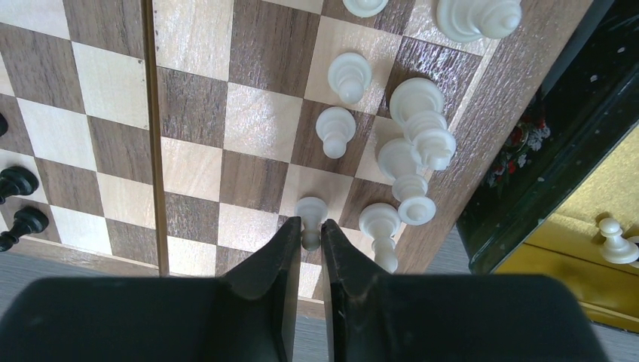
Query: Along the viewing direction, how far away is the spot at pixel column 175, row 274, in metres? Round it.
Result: 0.19 m
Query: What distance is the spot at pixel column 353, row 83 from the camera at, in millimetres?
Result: 109 mm
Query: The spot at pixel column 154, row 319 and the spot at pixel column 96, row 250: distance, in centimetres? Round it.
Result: 20 cm
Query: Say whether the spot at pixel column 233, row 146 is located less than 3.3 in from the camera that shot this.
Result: no
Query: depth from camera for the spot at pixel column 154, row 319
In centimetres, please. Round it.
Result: 3 cm
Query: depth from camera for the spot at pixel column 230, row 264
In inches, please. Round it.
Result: 7 in
